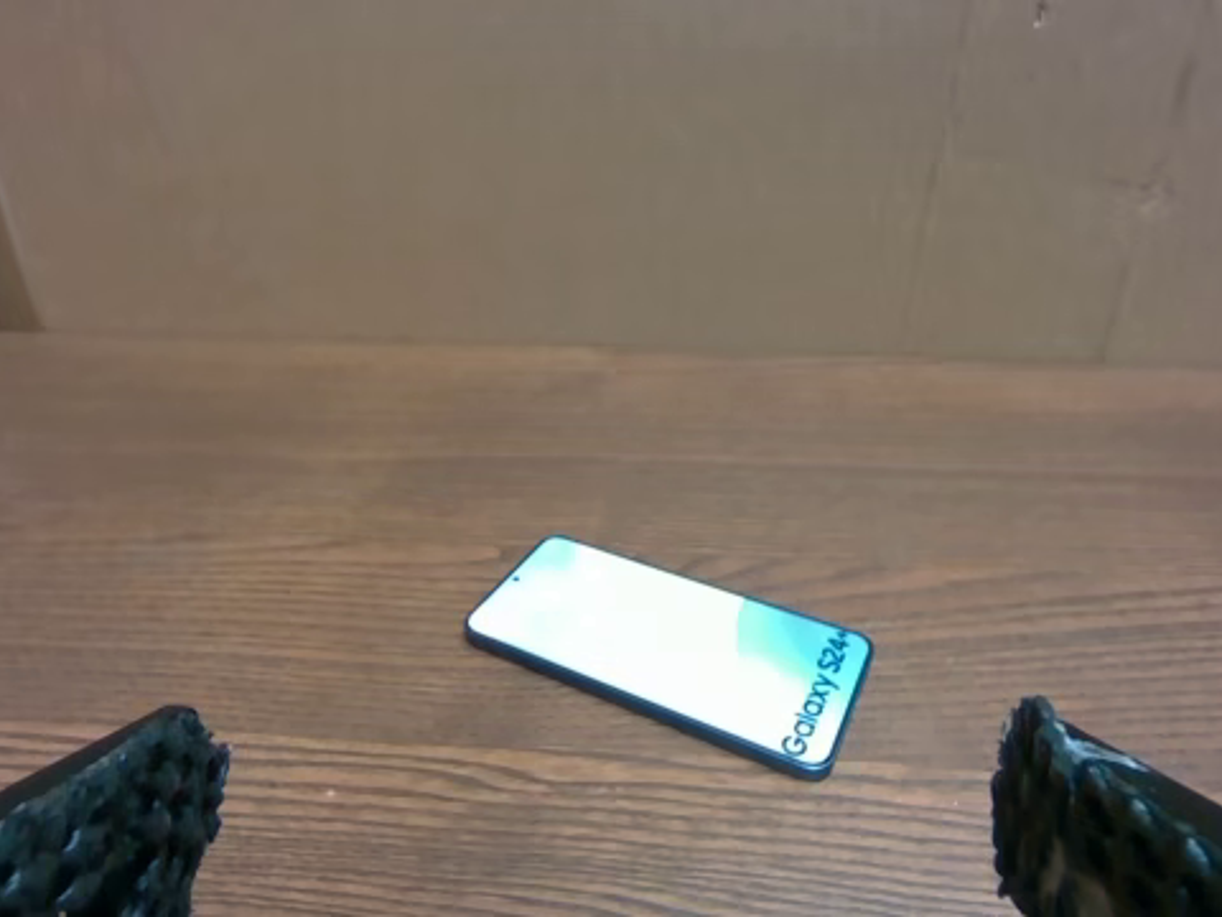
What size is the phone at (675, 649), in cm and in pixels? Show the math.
Real span ≈ 15.9 cm
Endpoints: (499, 586), (851, 713)
Span in the image = sqrt((851 - 499)^2 + (713 - 586)^2) = 374 px
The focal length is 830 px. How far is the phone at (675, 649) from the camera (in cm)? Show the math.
Distance = focal length * real span / span in the image = 830 * 15.9 / 374 = 35.3 cm
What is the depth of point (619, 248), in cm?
59.2
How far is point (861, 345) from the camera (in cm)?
61.5
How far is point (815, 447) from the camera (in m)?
0.50
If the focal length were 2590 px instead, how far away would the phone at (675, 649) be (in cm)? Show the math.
Distance = focal length * real span / span in the image = 2590 * 15.9 / 374 = 110.1 cm
